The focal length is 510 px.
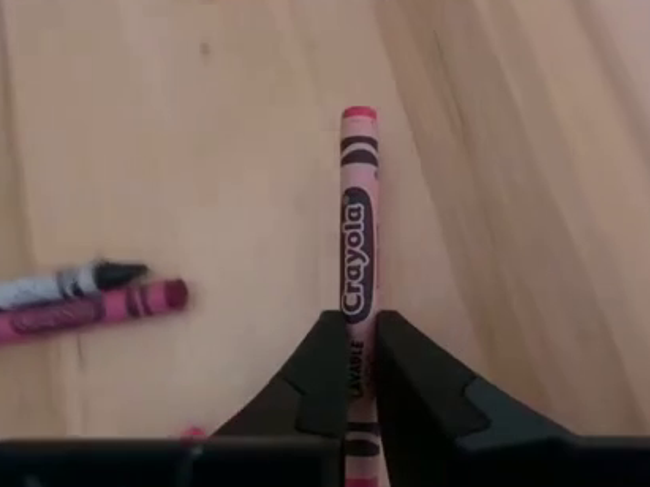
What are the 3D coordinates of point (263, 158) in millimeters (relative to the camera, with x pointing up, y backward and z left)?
(23, -137, 17)

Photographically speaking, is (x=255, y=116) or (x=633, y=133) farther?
(x=255, y=116)

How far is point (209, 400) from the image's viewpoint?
127 mm

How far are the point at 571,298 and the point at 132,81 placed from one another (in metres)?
0.132

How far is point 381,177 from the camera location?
129mm

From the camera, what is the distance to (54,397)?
0.136 m

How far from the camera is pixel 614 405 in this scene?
10.9 cm

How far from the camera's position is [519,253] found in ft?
0.391

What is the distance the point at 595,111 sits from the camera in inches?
4.81

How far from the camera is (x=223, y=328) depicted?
13.0 centimetres

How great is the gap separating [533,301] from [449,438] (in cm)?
6.4

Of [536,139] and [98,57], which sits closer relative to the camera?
[536,139]

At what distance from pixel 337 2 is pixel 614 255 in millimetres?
96

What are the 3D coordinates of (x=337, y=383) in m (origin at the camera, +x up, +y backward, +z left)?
(-0.020, -0.072, -0.002)

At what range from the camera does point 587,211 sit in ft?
0.387

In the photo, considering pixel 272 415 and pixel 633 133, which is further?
pixel 633 133

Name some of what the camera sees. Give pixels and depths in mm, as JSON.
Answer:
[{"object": "maroon crayon", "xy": [358, 225], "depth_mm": 108}]

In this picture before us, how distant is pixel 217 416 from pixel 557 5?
133 mm
